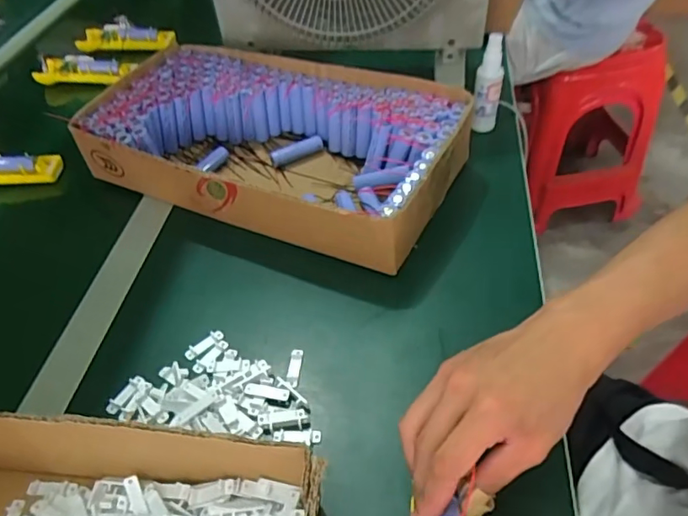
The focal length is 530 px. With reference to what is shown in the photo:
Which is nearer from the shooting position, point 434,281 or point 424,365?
point 424,365

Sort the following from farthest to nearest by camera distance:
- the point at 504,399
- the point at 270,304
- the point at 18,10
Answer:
1. the point at 18,10
2. the point at 270,304
3. the point at 504,399

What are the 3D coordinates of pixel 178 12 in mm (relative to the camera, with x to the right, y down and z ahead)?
(-452, -668, 1460)

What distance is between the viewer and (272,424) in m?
0.409

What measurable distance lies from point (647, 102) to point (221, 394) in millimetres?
1409

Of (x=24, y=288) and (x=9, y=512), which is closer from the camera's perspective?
(x=9, y=512)

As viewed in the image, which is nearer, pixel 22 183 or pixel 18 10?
pixel 22 183

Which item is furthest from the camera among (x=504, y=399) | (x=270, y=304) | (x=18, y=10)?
(x=18, y=10)

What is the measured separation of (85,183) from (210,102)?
0.196 metres

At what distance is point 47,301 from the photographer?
0.678 meters

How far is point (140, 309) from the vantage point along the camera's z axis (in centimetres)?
52.3

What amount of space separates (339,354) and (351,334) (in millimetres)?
24

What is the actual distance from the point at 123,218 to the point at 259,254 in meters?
0.240

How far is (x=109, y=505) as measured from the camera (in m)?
0.362

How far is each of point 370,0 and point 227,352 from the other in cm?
46.9

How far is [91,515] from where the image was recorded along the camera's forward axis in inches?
14.05

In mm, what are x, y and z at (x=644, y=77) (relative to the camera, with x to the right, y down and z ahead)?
(752, -450, 1364)

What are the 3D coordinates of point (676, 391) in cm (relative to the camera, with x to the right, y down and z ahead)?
(65.2, 26.3, 105.0)

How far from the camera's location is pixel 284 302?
505 mm

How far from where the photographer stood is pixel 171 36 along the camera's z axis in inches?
36.08

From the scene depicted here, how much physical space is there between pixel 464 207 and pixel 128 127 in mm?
385

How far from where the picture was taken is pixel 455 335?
0.483 meters

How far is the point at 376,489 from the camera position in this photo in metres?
0.371
